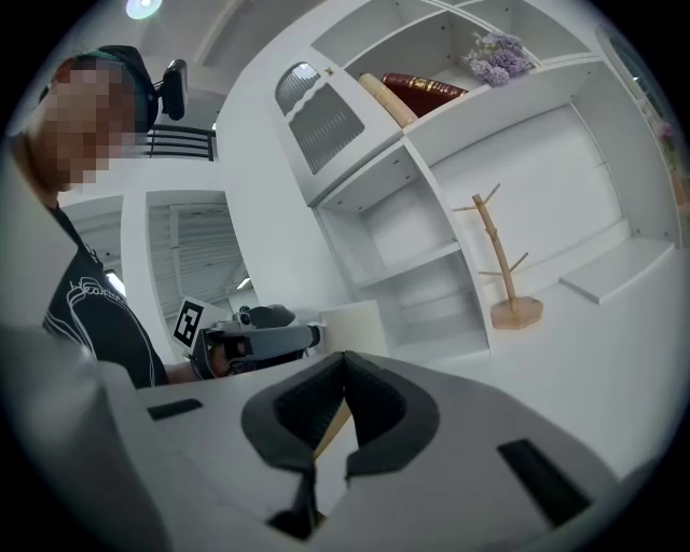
The estimated depth of the point at (370, 322) from the camera is 0.189 m.
Comparing the point at (366, 150) and the point at (478, 185), the smaller distance from the camera belongs to the point at (366, 150).
The additional distance from the camera to the point at (497, 290), beyond the point at (400, 153), is 0.091 m.
The estimated depth of the point at (359, 125) from the camera is 0.301 m.
From the lens, the point at (272, 251) is about 1.009 m away.
